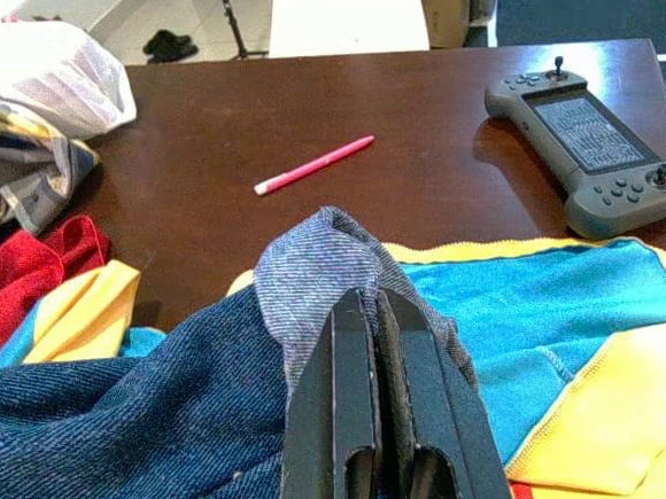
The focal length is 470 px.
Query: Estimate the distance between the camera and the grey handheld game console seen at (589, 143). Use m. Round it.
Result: 0.37 metres
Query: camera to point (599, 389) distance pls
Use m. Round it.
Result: 0.26 metres
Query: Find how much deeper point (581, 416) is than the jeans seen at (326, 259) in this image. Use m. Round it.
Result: 0.13 metres
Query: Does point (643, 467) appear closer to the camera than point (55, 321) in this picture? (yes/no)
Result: yes
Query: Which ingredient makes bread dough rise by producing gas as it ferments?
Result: Yeast makes bread dough rise.
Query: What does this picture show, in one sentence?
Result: A gripper is pinching a piece of blue denim above a dark brown table that also holds colourful fabrics, a pink pen-like stick and a grey handheld game console.
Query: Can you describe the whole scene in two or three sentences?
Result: A dark, shiny table has blue, yellow and red fabrics spread along its near side, with a gripper holding a fold of denim in front. A pink stick with a white end lies near the middle of the table, and a grey handheld device with a screen and buttons sits on the right. On the left are a white bag-like item and some patterned cloth, and a light tiled floor is visible beyond the table.
